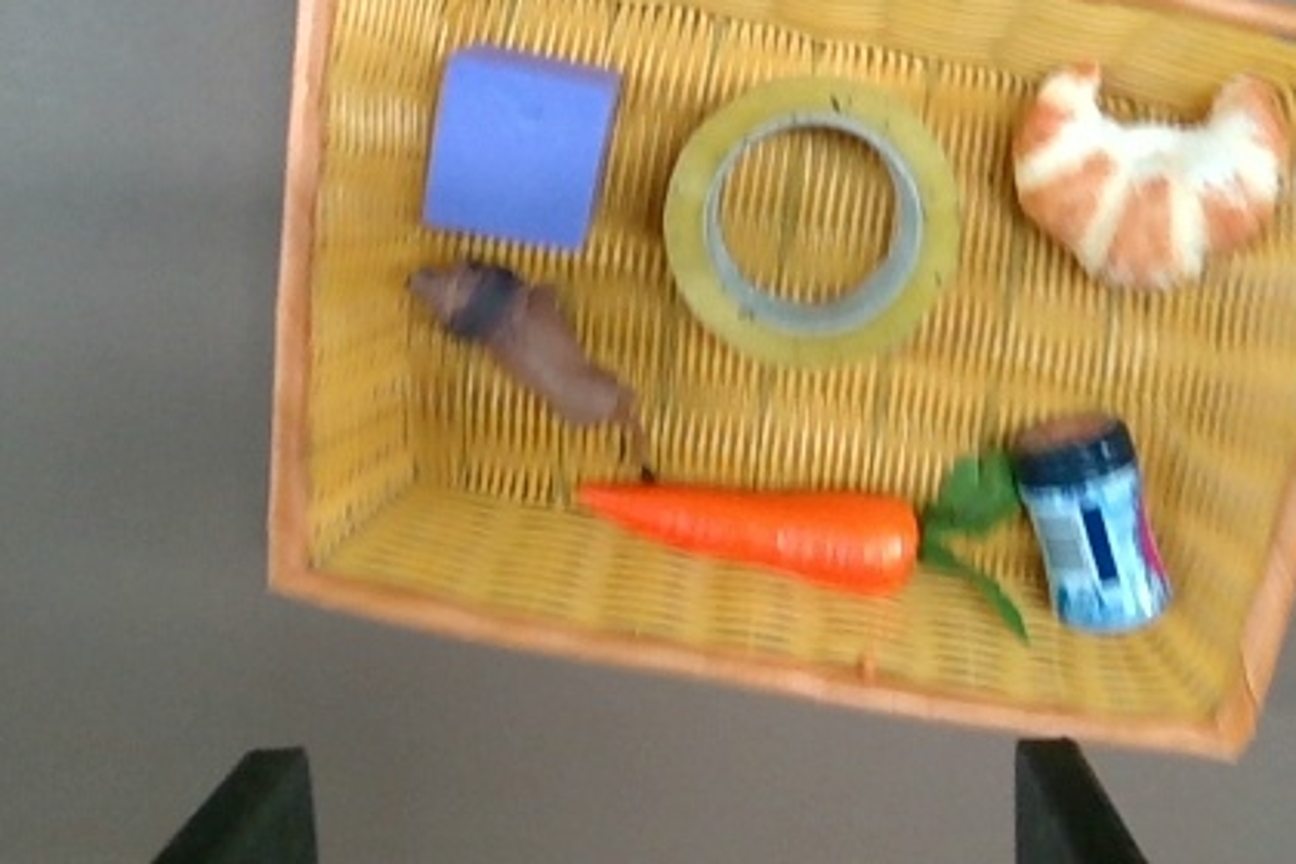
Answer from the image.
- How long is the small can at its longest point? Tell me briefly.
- Maybe 8.6 cm.
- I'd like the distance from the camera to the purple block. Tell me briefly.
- 42.5 cm or so.
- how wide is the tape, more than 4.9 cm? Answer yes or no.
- Yes.
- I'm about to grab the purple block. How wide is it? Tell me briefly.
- Looks like 6.0 cm.
